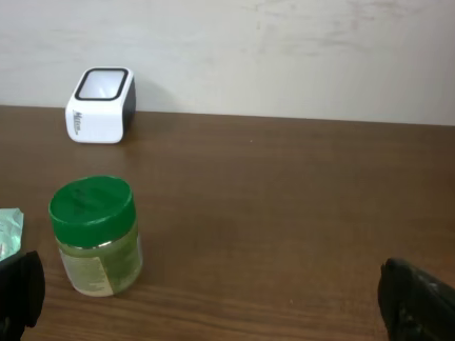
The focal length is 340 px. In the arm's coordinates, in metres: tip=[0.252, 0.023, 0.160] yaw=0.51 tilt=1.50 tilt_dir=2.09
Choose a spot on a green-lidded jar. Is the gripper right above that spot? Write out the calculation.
Green-lidded jar: pixel (92, 207)
Going straight down, the gripper lands: below the picture
Error right in the picture ≈ -0.088 m
Error up in the picture ≈ 0.141 m
Picture right, in the arm's axes = (cos(yaw), sin(yaw)) = (cos(0.51), sin(0.51)) = (0.873, 0.488)
Picture up, in the arm's axes = (-sin(yaw), cos(yaw)) = (-0.488, 0.873)
Move = error right × picture right + error up × picture up = -0.088 × (0.873, 0.488) + 0.141 × (-0.488, 0.873) = (-0.146, 0.080) m
Goal = tip + move = (0.252, 0.023) + (-0.146, 0.080) = (0.106, 0.103) m
Length of the move = √((-0.146)² + 0.080²) = 0.166 m
Lined up (within 0.02 m)? 0.166 ≥ 0.02, so no
